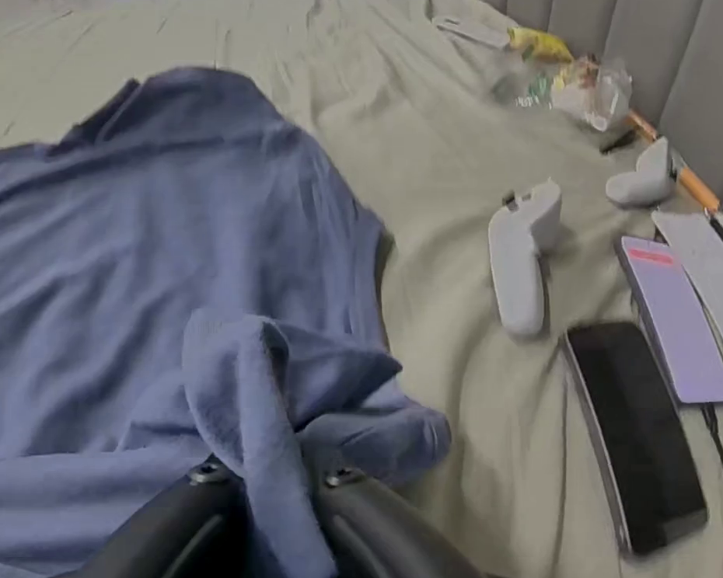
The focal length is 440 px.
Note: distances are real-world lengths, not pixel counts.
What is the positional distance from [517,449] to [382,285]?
0.14m

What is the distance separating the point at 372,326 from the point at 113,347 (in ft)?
0.54

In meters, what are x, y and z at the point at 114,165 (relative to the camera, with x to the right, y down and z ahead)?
(-0.221, -0.111, 0.344)

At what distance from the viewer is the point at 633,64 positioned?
1.784ft

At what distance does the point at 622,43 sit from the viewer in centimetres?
55.1

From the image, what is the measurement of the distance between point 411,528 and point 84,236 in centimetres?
32.4

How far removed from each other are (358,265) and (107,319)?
174mm

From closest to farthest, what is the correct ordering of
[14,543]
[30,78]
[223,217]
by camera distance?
[14,543] → [223,217] → [30,78]

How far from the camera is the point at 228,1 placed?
2.412 feet

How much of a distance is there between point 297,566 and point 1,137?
0.54m

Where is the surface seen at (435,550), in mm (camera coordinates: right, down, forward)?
(14, 44, 68)

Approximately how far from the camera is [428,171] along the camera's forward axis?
400mm

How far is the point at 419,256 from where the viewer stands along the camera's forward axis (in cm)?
32.8

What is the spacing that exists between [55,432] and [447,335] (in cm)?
24.6

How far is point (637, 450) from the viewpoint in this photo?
0.24 m

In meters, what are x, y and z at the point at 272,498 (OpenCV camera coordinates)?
(-0.017, 0.045, 0.086)

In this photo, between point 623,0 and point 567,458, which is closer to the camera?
point 567,458

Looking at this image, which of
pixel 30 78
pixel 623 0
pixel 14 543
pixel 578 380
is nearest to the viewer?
pixel 14 543

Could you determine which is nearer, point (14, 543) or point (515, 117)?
point (14, 543)

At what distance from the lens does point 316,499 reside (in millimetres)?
86

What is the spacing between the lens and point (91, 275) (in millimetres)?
271

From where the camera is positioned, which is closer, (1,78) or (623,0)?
(1,78)

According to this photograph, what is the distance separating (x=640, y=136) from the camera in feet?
1.75
